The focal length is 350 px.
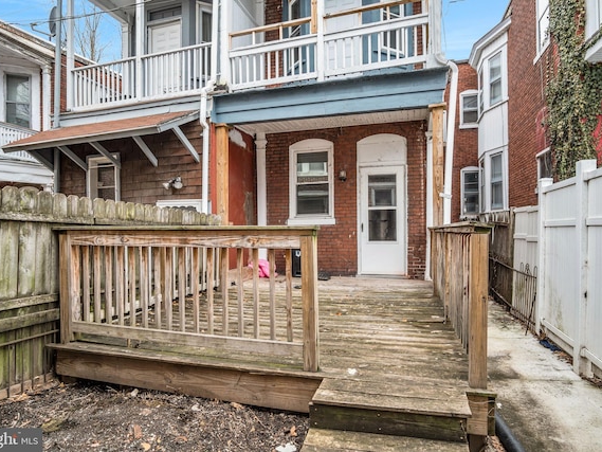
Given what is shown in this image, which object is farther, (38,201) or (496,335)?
(496,335)

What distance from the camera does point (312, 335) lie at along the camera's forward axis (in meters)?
2.29

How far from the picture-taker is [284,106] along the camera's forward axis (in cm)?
594

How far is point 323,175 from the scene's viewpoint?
7.06 meters

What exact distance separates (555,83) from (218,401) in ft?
24.1

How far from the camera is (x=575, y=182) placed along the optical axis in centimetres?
336

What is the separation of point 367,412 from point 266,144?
6.17 m

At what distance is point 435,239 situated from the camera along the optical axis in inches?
191

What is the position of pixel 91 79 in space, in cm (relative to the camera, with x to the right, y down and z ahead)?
(-434, -303, 731)

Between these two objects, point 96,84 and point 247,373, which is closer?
point 247,373

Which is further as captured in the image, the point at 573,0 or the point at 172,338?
the point at 573,0

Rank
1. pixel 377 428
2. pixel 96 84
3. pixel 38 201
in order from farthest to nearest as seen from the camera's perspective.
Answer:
pixel 96 84, pixel 38 201, pixel 377 428

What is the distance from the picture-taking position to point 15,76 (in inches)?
426

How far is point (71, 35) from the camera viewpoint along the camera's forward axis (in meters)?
7.17

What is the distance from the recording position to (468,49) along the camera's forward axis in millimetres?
11491

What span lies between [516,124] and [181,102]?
8036mm

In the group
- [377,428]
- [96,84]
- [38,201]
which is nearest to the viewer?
[377,428]

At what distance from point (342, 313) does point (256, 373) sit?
164 centimetres

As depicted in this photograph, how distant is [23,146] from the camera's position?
635 cm

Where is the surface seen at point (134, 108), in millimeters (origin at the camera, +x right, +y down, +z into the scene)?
(-3259, -2307, 6907)

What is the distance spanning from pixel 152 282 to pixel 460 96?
1158 cm

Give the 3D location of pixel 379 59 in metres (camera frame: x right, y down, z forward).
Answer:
(1.24, -2.63, 5.50)

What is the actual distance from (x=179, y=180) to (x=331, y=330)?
179 inches
